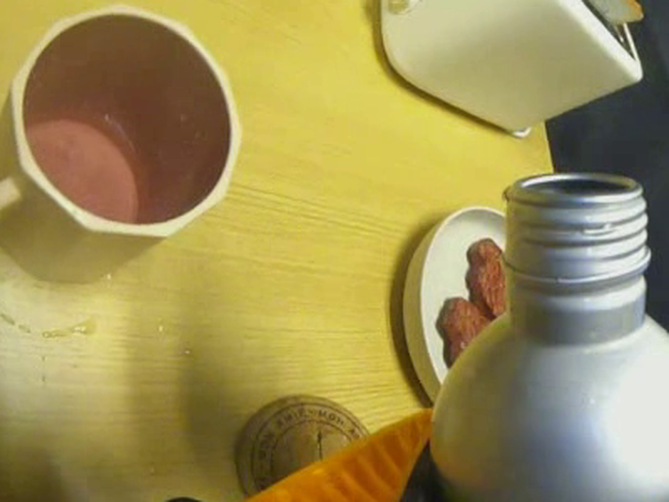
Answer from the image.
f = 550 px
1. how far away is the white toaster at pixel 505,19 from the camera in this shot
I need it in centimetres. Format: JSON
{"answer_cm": 35.3}
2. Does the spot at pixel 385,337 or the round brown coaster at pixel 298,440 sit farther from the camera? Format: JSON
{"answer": "spot at pixel 385,337"}
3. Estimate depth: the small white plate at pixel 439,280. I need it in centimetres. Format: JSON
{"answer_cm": 37.2}
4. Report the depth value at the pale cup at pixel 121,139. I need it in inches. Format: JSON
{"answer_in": 9.2}
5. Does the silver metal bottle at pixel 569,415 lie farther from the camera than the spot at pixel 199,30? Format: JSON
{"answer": false}
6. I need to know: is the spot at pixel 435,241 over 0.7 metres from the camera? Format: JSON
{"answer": false}
